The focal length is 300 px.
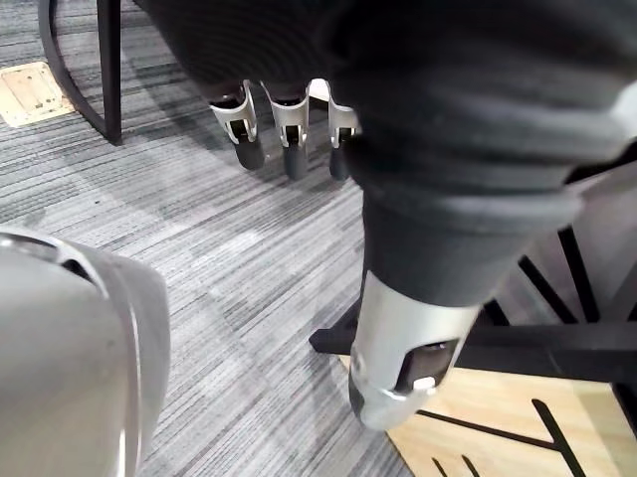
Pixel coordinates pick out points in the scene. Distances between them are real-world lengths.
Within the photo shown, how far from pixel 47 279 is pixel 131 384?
5.1 centimetres

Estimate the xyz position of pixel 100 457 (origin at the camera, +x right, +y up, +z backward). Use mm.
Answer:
(-80, -74, -106)

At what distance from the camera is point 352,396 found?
0.332 feet

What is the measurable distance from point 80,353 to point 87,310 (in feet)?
0.054

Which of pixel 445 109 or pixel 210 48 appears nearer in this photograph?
pixel 445 109

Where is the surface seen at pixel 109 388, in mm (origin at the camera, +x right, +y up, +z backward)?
(-81, -52, -112)

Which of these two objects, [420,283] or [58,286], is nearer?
[420,283]

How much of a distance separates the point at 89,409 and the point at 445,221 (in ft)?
0.426

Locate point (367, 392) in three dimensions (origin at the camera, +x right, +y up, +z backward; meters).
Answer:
(0.012, -0.044, -0.091)

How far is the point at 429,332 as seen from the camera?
70 millimetres

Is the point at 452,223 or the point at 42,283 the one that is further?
the point at 42,283

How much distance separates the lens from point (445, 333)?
2.77 inches

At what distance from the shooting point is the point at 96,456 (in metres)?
0.104

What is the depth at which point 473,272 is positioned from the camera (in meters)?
0.062

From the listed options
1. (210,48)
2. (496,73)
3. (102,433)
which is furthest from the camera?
(102,433)

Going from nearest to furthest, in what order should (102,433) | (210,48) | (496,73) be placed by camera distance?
(496,73)
(210,48)
(102,433)

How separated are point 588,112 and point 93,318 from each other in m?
0.156

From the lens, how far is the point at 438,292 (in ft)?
0.212

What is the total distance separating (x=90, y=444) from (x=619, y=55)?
0.169 metres

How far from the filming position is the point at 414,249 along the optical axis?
0.062 metres

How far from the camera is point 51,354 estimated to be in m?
0.098

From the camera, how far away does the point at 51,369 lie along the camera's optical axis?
0.096 meters
